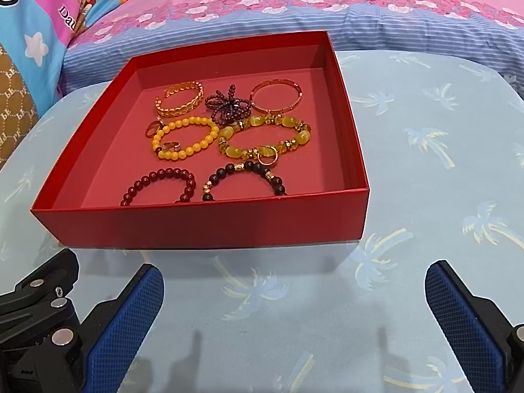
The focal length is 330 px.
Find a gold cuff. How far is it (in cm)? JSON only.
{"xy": [178, 99], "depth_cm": 35.1}
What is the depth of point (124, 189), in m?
0.259
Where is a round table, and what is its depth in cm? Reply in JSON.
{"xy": [476, 192], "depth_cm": 22.6}
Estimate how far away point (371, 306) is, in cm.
17.8
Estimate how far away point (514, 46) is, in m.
0.385
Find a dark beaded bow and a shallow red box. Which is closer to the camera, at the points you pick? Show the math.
Dark beaded bow: at (229, 106), depth ≈ 31.7 cm
Shallow red box: at (199, 228), depth ≈ 19.2 cm
Depths: 19.2 < 31.7
Answer: shallow red box
